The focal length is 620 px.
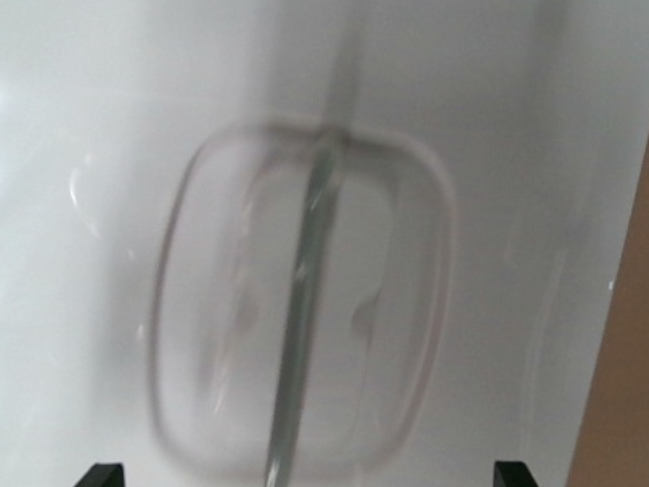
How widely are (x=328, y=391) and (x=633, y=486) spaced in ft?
1.011

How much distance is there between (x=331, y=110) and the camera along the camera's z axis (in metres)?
0.224

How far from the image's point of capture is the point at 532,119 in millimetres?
245

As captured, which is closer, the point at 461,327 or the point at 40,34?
the point at 40,34

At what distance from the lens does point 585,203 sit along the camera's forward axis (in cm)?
26.5

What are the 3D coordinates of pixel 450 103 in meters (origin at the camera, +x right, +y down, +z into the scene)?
(0.048, -0.053, 0.233)

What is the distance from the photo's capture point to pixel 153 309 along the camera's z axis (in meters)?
0.225

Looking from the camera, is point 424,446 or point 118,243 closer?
point 118,243

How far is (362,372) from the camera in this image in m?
0.243

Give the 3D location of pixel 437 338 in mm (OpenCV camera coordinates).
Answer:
(45, 38, 248)

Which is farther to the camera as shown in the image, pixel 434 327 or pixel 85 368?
pixel 434 327

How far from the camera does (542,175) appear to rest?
0.826 feet

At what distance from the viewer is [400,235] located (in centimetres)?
23.8

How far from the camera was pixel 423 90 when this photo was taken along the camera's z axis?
23.0 centimetres

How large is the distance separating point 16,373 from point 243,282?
0.083 metres

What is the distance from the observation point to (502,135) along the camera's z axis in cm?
24.2

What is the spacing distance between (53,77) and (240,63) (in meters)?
0.061

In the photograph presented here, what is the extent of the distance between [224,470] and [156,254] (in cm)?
8.6

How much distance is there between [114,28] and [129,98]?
23 mm

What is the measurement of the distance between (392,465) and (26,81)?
19.4 cm

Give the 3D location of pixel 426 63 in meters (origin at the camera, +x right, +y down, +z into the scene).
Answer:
(0.038, -0.066, 0.227)
